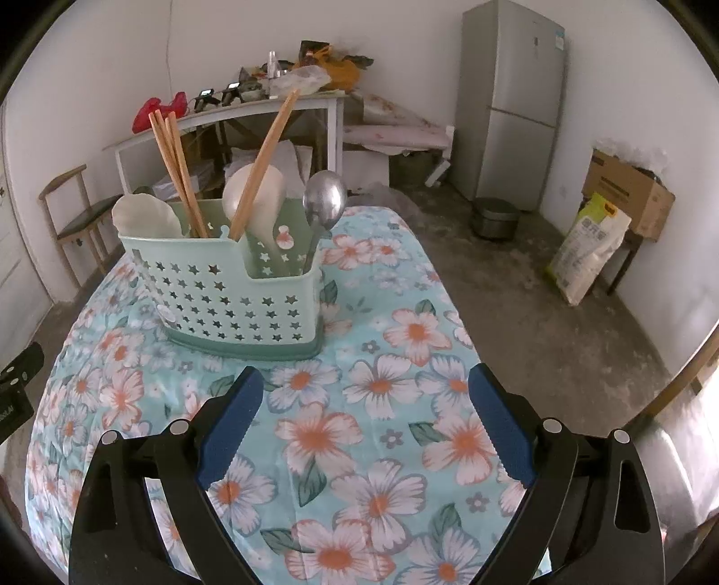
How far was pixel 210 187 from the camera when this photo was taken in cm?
119.8

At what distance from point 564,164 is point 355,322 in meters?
2.068

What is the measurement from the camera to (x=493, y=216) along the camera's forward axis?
132.1cm

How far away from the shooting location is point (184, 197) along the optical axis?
0.190 meters

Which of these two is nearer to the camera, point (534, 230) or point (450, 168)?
point (534, 230)

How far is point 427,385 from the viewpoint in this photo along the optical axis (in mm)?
230

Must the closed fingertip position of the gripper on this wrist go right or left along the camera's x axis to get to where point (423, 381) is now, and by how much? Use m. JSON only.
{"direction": "right", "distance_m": 0.048}

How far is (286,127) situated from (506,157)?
1.514 m

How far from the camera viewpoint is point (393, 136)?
64.32 inches

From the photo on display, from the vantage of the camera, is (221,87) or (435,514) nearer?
(435,514)

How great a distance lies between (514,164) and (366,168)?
3.360 feet

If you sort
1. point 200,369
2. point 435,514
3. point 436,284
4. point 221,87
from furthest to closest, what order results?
point 221,87 > point 436,284 > point 200,369 > point 435,514

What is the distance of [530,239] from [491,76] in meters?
1.098

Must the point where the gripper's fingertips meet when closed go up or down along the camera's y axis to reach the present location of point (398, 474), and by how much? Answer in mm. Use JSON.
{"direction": "down", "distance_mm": 95}

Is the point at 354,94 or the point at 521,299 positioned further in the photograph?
the point at 354,94

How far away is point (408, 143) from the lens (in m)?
1.663

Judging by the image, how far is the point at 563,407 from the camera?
688mm

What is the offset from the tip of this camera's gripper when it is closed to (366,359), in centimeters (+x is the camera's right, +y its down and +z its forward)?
(-0.3, 2.2, 12.2)

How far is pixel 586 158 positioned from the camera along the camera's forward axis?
121.4 cm

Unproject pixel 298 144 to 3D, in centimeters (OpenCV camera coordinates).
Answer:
(-42.2, -91.9, 146.6)

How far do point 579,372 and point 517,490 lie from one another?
937 mm

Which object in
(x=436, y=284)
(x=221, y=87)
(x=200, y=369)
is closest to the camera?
(x=200, y=369)

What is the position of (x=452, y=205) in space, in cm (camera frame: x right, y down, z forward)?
(58.8, -62.6, 178.1)

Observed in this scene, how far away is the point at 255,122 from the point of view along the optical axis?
159.3 cm

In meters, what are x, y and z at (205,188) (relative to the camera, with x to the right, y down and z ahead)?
(-0.843, -0.560, 1.181)

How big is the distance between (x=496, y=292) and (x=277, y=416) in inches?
43.59

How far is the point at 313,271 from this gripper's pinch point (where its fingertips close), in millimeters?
99
